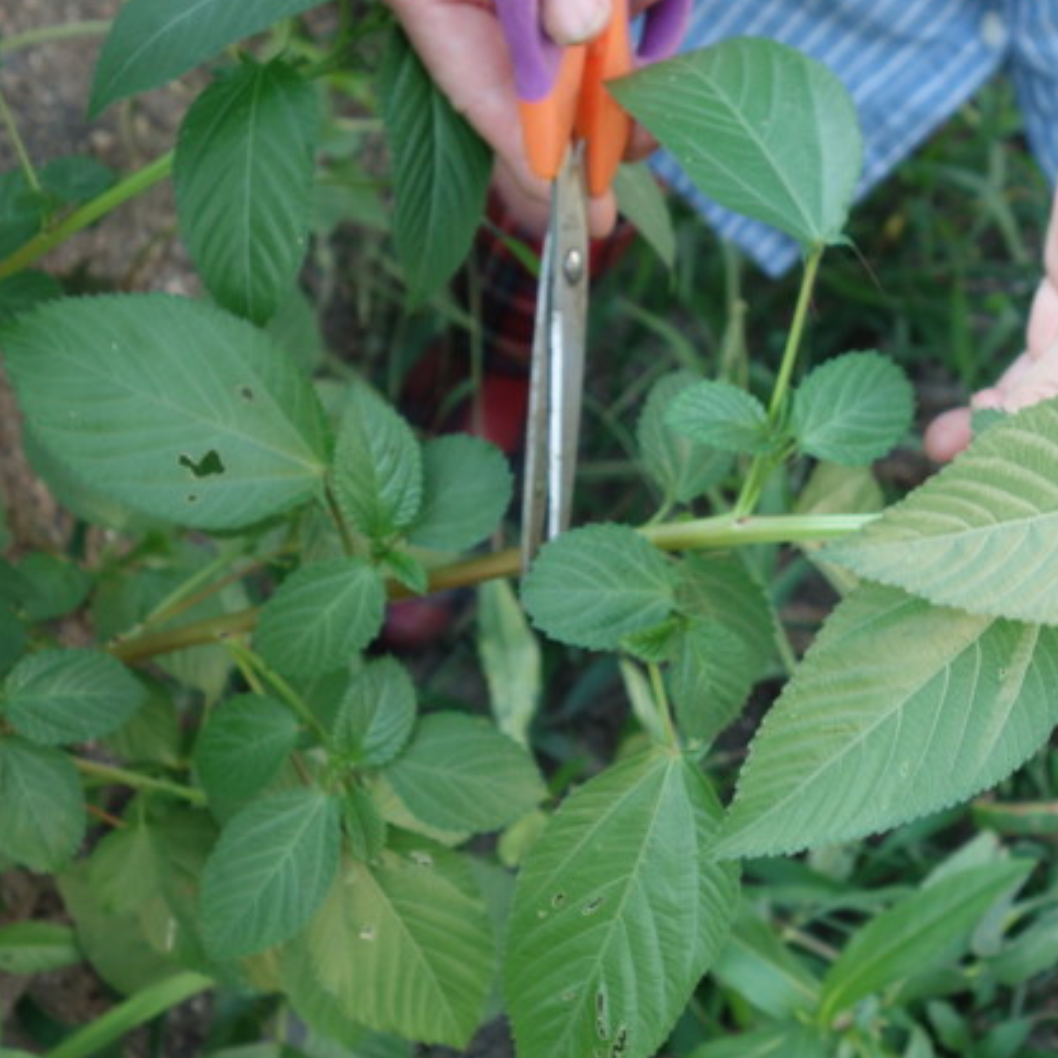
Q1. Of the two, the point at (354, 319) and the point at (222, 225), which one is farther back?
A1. Between the point at (222, 225) and the point at (354, 319), the one that lies farther from the camera is the point at (354, 319).

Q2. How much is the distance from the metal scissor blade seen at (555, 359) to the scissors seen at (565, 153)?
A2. The segment joining the metal scissor blade seen at (555, 359) and the scissors seen at (565, 153) has a length of 53 millimeters.

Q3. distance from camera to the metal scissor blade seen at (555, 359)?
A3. The depth at the metal scissor blade seen at (555, 359) is 764 millimeters.

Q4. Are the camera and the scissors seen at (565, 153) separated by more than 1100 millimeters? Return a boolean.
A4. false

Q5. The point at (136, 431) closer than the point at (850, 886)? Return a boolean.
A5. true

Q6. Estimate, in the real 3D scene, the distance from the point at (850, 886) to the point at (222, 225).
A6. Measured in 3D, the distance from the point at (850, 886) to the point at (222, 225) is 404 millimeters.

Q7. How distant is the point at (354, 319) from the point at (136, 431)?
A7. The Euclidean distance from the point at (136, 431) to the point at (354, 319) measures 496 millimeters.

